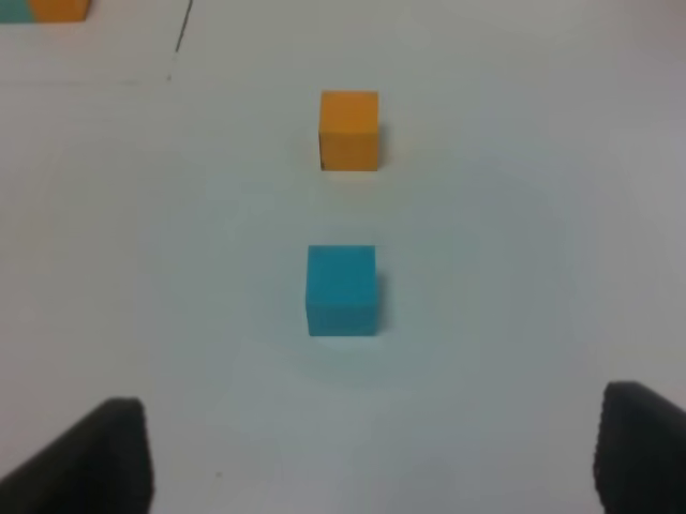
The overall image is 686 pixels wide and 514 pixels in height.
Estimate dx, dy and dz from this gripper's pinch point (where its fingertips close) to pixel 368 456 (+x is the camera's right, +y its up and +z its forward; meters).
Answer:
(0.010, -0.080, 0.242)

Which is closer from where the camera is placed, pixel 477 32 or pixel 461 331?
pixel 461 331

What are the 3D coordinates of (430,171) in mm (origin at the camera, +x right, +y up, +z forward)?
(63, 64, 488)

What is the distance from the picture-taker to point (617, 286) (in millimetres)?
428

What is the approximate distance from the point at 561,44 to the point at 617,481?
535 mm

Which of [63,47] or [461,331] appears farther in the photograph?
[63,47]

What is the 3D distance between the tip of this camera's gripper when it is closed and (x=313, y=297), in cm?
25.4

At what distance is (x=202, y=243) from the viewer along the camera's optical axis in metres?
0.449

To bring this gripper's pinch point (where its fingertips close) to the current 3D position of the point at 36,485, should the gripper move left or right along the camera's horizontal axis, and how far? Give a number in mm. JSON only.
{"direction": "left", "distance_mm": 43}

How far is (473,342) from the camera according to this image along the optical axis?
0.404 m

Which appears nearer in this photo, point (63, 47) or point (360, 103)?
point (360, 103)

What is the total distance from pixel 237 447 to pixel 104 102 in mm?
315

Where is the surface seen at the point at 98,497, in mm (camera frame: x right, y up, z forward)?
(-36, -35, 97)

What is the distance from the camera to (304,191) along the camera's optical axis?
477mm

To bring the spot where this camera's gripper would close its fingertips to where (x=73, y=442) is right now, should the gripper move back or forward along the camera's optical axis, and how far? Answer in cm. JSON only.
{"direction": "back", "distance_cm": 2.2}

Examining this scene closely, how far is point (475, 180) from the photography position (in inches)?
19.00

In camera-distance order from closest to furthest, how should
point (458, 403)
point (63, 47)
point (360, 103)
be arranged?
1. point (458, 403)
2. point (360, 103)
3. point (63, 47)

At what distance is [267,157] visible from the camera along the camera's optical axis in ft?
1.629

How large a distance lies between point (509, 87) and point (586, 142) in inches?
3.23

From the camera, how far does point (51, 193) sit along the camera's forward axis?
47.5cm

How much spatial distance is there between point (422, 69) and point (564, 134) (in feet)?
0.431

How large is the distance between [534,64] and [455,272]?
0.760ft

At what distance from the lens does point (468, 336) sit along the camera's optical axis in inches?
15.99

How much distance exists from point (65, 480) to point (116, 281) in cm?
36.0

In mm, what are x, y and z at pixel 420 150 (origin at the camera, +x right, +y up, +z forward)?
(58, 83, 501)

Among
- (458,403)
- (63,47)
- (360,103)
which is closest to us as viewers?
(458,403)

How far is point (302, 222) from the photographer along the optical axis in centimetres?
46.0
